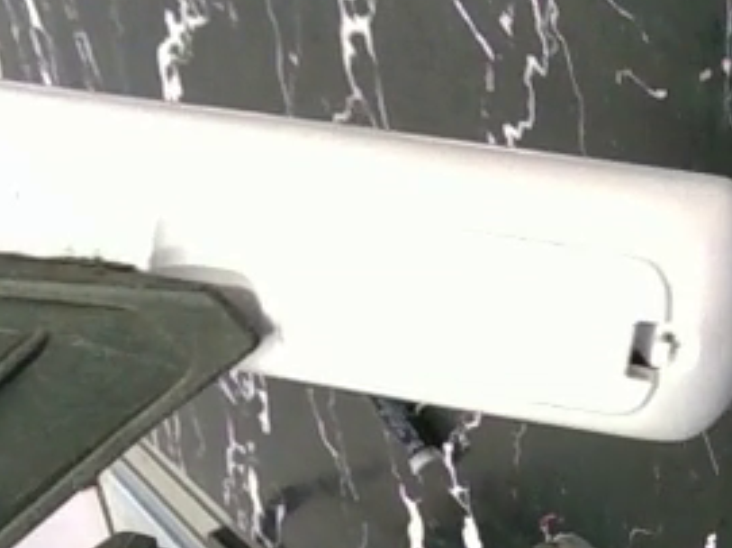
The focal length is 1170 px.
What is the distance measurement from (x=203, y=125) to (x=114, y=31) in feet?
0.938

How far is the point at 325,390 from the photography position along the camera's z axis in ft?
1.298

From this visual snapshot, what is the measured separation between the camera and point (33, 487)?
206 mm

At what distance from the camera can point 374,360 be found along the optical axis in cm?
19.1

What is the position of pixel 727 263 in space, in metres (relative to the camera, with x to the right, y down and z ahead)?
(0.054, -0.001, 0.176)

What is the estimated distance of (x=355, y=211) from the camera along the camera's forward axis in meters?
0.186

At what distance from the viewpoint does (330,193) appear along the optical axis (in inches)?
7.35

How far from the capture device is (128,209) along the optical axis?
0.192 m

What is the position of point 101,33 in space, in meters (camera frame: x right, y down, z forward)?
(-0.104, -0.093, 0.478)

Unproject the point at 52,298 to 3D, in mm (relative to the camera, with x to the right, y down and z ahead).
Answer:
(-50, 4, 191)

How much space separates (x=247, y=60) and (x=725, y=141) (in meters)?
0.192

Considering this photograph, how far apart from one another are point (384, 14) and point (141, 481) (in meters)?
0.432

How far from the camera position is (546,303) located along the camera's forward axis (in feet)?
0.595

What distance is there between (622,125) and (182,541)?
0.452 meters

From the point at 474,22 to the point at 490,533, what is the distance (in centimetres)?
14.3

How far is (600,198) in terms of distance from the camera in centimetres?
18.0

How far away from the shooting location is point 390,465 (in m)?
0.371

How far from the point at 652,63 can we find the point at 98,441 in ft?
0.399
